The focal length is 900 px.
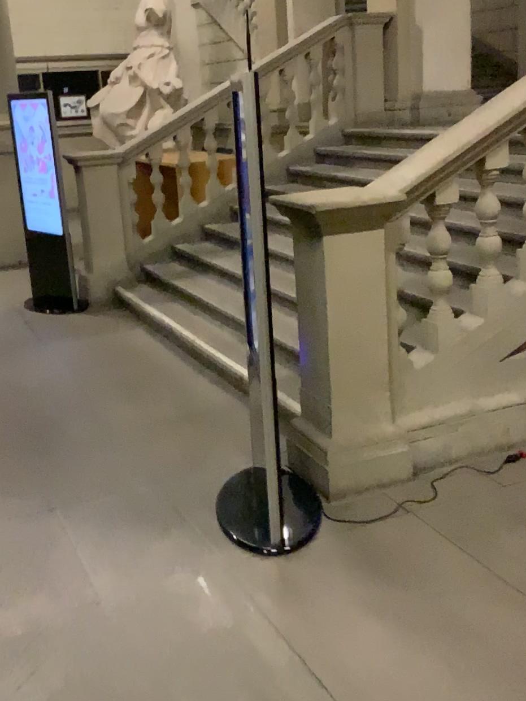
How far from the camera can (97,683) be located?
283 cm

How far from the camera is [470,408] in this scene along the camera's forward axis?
4256 millimetres

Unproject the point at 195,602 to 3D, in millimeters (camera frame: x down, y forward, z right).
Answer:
(882, 3225, -237)

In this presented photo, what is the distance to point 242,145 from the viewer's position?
12.5 feet

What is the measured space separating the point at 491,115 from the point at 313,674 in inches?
100

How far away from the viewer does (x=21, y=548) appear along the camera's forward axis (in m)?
3.66

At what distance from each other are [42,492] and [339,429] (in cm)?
138

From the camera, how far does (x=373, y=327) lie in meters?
3.87

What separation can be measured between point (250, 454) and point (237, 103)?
65.2 inches

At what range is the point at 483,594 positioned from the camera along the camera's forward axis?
10.4 feet

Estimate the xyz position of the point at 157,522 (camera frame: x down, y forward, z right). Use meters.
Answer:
(0.71, 3.82, -0.44)

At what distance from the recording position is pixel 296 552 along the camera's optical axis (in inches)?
139

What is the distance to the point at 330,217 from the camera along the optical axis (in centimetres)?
376

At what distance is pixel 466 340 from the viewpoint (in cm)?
424

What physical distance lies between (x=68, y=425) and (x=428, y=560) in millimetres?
2291

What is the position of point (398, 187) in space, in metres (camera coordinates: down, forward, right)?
(-0.69, 3.79, 0.58)
